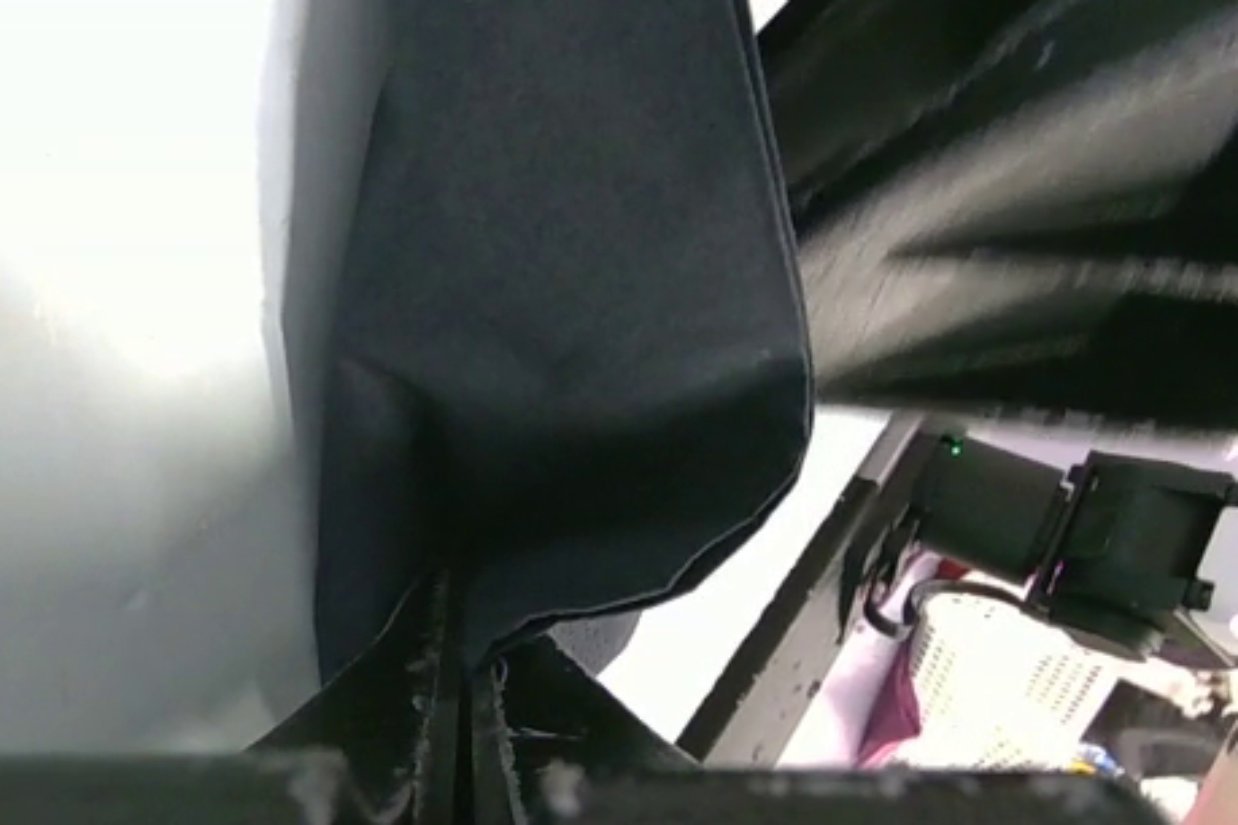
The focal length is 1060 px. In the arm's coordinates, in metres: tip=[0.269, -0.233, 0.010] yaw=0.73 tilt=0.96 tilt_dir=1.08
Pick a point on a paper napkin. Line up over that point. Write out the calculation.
Paper napkin: at (548, 279)
Spot straight below the gripper: (425, 554)
Gap right in the image ≈ -0.004 m
Gap up in the image ≈ 0.052 m
Image right, in the arm's axes = (cos(yaw), sin(yaw)) = (cos(0.73), sin(0.73)) = (0.745, 0.667)
Image up, in the arm's axes = (-sin(yaw), cos(yaw)) = (-0.667, 0.745)
Move = gap right · image right + gap up · image up = -0.004 · (0.745, 0.667) + 0.052 · (-0.667, 0.745) = (-0.038, 0.036) m
New position = tip + move = (0.269, -0.233) + (-0.038, 0.036) = (0.231, -0.197) m
Length of the move = √((-0.038)² + 0.036²) = 0.052 m
Lined up before moving (within 0.02 m)? 0.052 ≥ 0.02, so no
